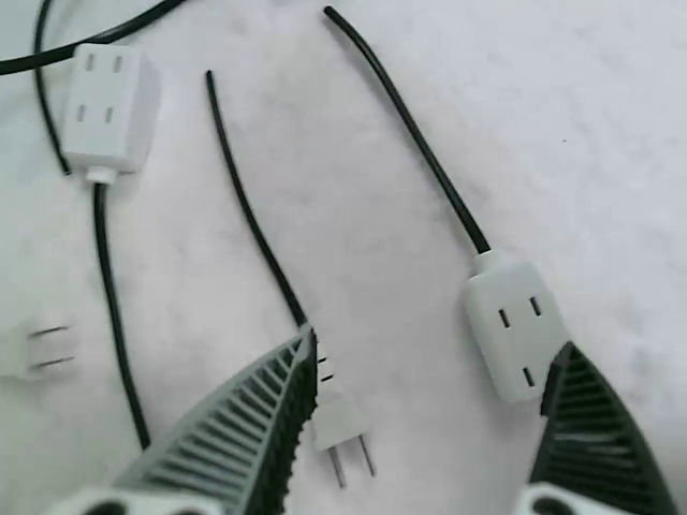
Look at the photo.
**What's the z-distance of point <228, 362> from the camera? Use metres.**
0.203

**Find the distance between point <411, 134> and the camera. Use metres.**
0.210

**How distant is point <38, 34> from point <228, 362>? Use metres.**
0.182

